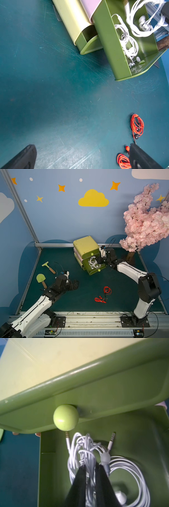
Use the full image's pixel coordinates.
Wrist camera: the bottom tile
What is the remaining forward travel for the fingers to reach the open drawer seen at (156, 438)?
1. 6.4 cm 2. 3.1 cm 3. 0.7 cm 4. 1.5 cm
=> 1
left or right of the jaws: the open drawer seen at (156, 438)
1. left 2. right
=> 2
